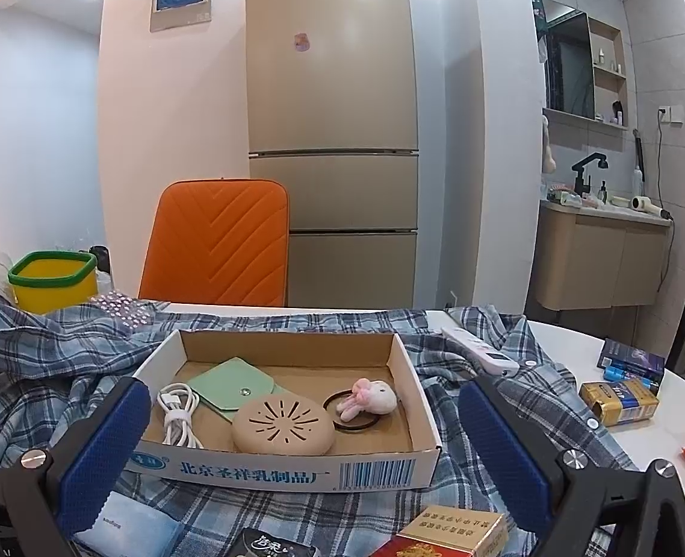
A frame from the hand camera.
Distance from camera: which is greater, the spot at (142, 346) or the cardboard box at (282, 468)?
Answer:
The spot at (142, 346) is the farther one.
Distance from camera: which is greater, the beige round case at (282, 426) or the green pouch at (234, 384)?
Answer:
The green pouch is the farther one.
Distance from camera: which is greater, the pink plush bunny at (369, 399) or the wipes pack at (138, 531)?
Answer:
The pink plush bunny is the farther one.
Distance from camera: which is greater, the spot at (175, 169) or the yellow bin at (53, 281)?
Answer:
The spot at (175, 169) is the farther one.
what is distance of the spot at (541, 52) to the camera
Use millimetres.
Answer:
That's 1130 millimetres.
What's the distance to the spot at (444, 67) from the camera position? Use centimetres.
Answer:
Looks like 143.6 centimetres.
